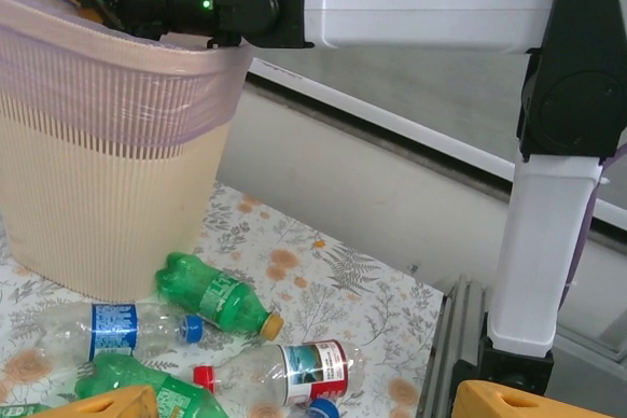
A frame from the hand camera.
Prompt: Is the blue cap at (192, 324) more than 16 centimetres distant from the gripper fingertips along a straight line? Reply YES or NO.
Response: YES

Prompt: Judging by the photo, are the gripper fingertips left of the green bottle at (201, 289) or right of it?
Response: right

